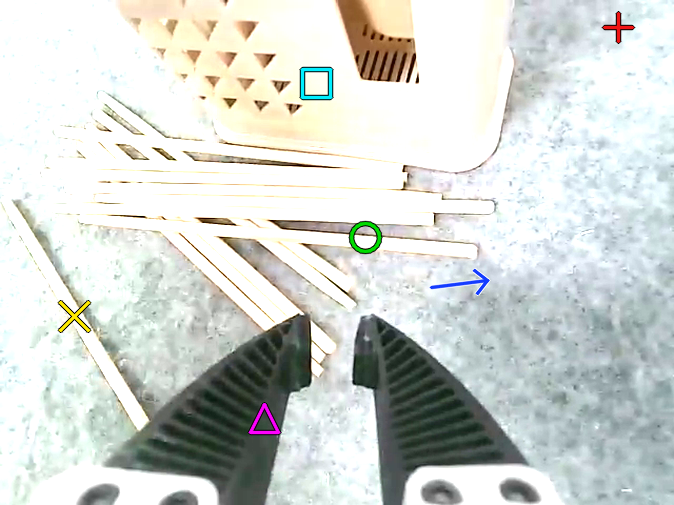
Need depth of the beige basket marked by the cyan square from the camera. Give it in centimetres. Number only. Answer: 18.5
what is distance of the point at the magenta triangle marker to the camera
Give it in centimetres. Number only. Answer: 9.3
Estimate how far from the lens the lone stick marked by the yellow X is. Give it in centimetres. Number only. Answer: 23.9
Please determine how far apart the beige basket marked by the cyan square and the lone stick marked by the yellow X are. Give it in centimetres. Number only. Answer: 16.8
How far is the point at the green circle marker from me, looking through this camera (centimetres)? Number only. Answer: 21.8
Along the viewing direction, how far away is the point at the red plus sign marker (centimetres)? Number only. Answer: 23.0
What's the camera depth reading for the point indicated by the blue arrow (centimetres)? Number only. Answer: 20.1
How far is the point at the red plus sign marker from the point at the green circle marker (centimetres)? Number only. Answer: 16.0
